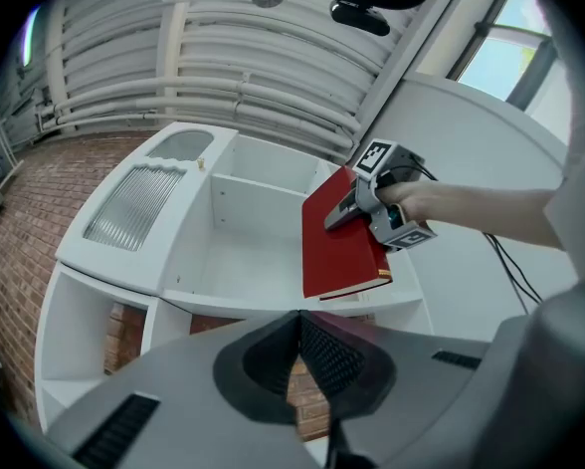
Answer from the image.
hey which is further back, the spot at pixel (296,137) or the spot at pixel (353,190)
spot at pixel (296,137)
Give me the range from the camera to the spot at pixel (329,260). Answer in centimetres. Number only.
26.3
For my depth test, please say which of the spot at pixel (385,221) and the spot at pixel (173,159) is the farther object.
spot at pixel (173,159)
In this image, is the spot at pixel (392,240) over 7 centimetres away from the camera? True or false?
True.
How far does the spot at pixel (295,102) lie from the point of view of this shot? Answer in centimetres. Number only.
85.9
distance the spot at pixel (353,190) and the spot at pixel (296,137)
Answer in centimetres. Number only.
114.6
